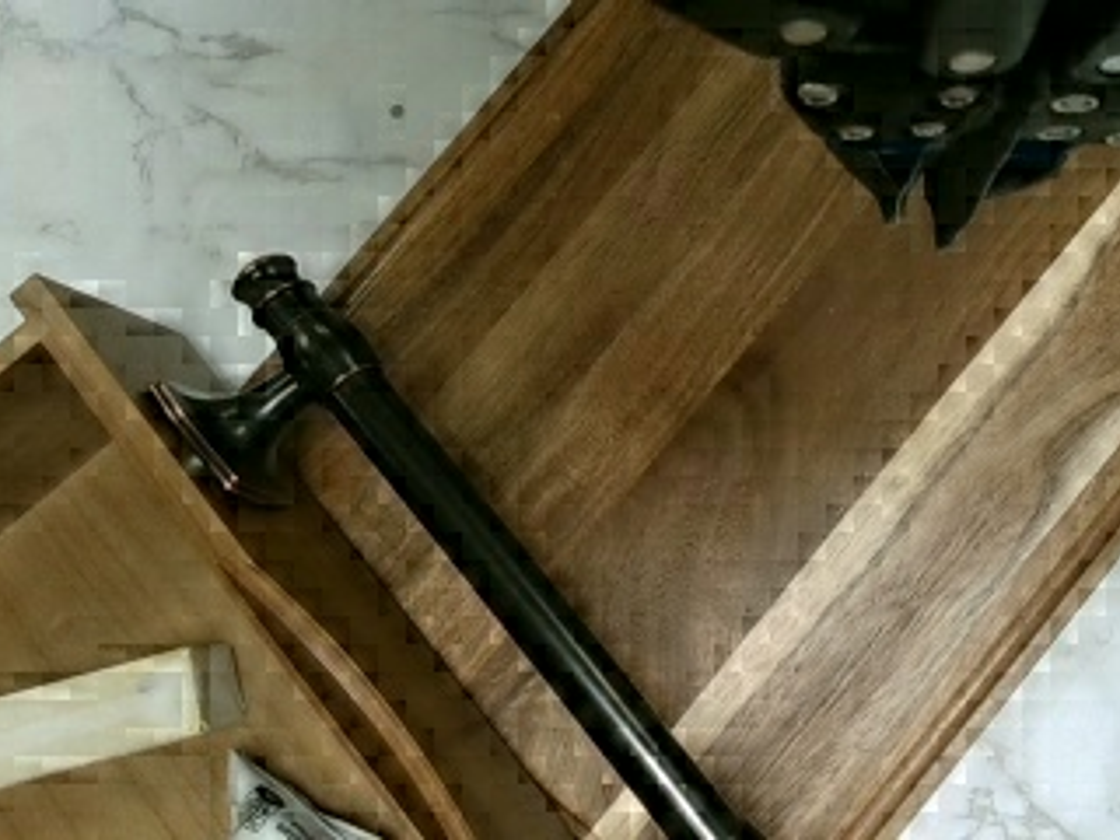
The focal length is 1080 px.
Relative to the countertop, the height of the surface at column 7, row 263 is 0.000 m.
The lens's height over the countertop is 0.443 m.
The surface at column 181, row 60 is 0.000 m above the countertop.
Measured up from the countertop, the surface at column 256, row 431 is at 0.088 m.
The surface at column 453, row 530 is 0.083 m above the countertop.
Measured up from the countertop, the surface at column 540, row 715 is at 0.017 m.
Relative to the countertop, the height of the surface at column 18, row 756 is 0.072 m.
